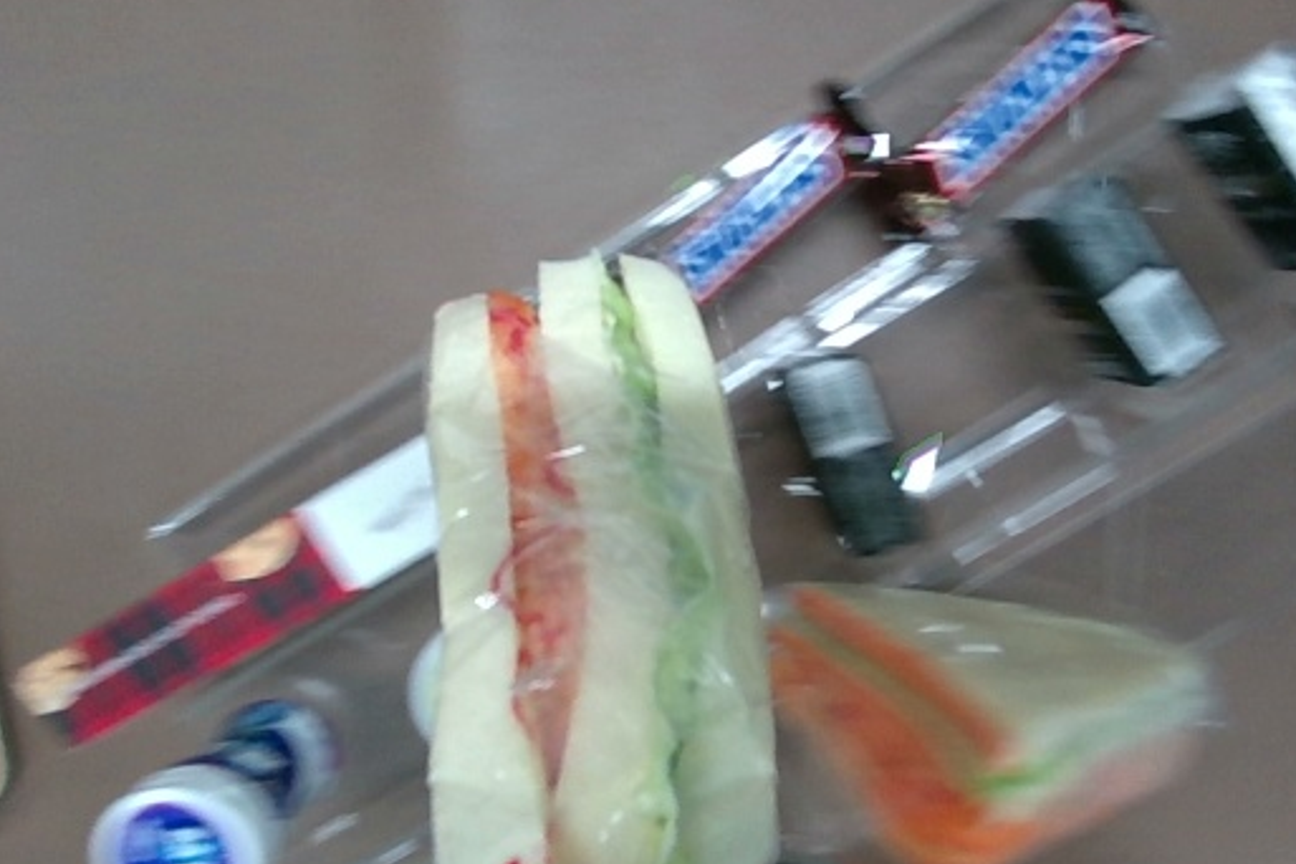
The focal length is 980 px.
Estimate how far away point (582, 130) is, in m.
0.459
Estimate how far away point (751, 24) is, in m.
0.448
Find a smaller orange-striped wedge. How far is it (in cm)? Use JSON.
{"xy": [984, 708], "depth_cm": 24.6}
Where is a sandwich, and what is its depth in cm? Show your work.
Position in the image: (592, 620)
Opposite edges: (439, 665), (765, 663)
Size in the image = √((765 − 439)² + (665 − 663)²) = 326 px
Physical size ≈ 3.6 cm
Distance from the camera = focal length × physical size / size in the image = 980 × 3.6 / 326 = 10.8 cm
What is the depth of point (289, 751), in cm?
39.0
